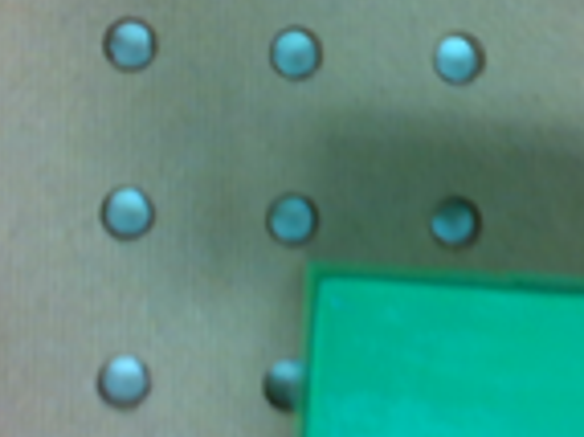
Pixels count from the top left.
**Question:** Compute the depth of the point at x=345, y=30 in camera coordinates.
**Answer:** approx. 161 mm

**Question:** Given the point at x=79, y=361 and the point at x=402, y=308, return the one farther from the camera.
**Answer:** the point at x=79, y=361

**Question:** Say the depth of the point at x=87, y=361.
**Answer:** approx. 161 mm

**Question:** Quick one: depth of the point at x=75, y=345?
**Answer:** approx. 161 mm

